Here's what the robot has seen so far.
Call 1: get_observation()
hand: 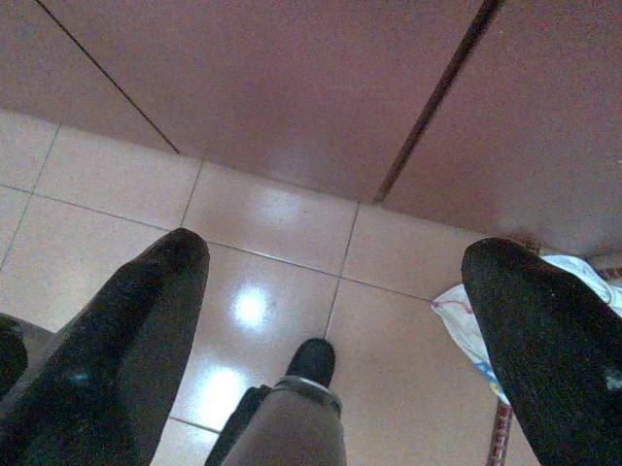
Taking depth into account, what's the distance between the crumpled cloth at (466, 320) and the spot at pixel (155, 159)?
612 millimetres

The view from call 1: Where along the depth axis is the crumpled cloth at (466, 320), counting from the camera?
591 millimetres

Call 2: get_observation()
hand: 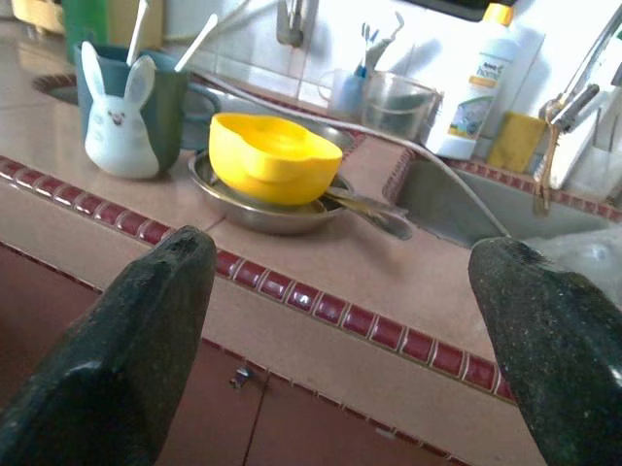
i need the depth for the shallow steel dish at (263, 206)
294 millimetres

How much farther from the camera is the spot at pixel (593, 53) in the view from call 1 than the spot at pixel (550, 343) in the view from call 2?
171 millimetres

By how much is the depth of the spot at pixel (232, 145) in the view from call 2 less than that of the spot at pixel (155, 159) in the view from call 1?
458 millimetres

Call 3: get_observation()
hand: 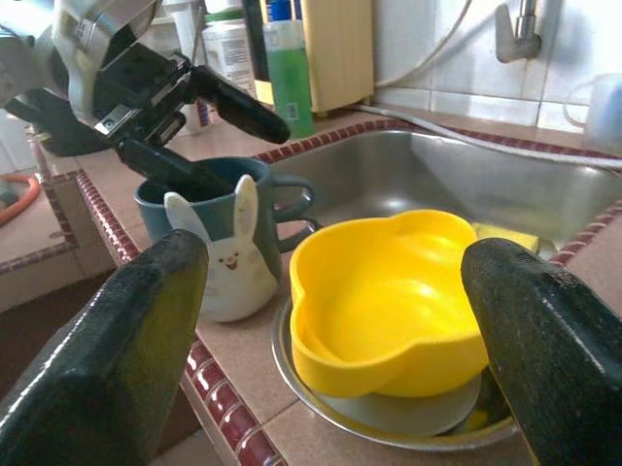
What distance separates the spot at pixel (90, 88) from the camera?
225 millimetres

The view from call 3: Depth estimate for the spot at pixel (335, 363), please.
139 millimetres

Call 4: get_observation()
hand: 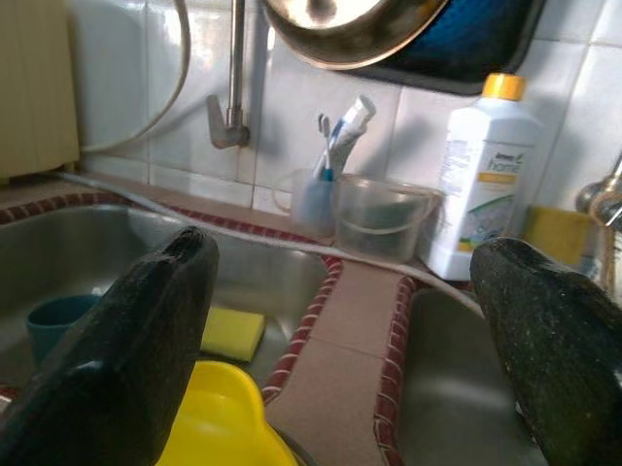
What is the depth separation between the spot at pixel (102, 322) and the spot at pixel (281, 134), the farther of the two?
503 millimetres

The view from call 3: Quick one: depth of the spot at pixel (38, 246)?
625 millimetres

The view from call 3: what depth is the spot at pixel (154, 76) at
229 millimetres

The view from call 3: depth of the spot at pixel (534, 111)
568 millimetres

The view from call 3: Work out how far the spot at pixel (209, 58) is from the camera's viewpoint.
916 millimetres

